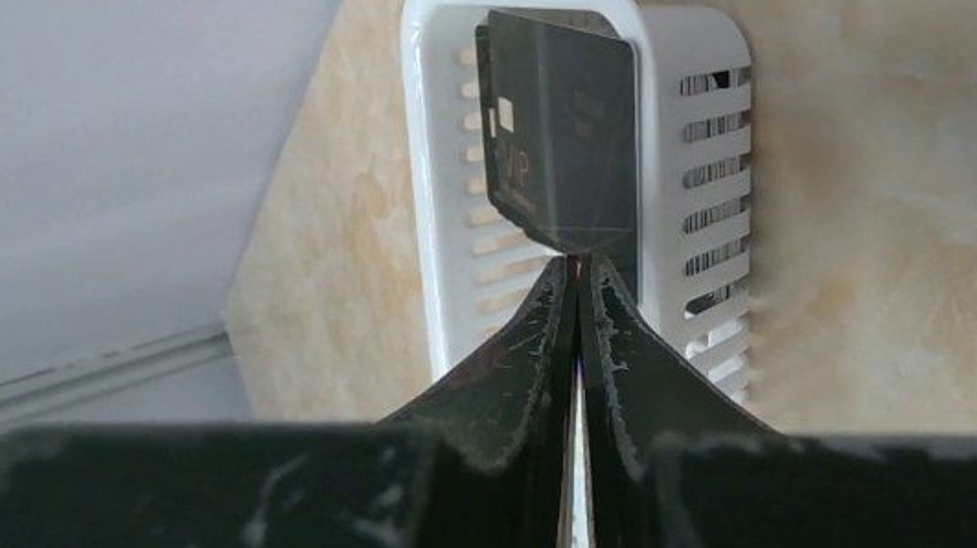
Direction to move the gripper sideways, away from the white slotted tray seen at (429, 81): right.
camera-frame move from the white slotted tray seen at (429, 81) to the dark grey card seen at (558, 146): 3.8 cm right, 1.9 cm down and 3.5 cm back
